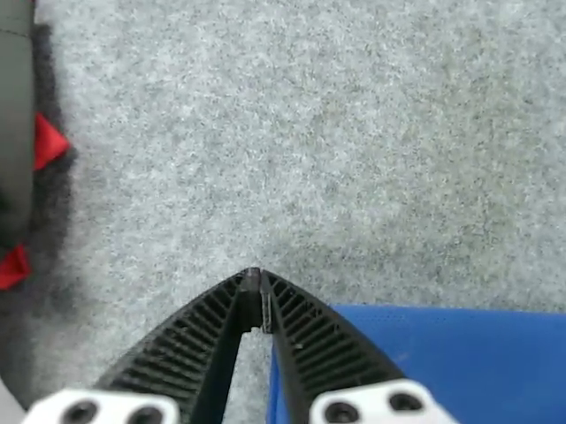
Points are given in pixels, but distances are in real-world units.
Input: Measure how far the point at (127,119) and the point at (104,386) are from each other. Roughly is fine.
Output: 4 in.
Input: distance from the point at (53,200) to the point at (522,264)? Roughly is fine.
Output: 7 in.
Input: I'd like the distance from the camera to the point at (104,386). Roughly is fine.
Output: 3 in.
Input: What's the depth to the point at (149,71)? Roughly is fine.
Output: 7 in.
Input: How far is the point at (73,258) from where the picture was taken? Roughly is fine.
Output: 6 in.
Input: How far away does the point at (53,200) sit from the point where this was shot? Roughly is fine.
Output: 6 in.
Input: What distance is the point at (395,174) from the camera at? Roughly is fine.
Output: 6 in.
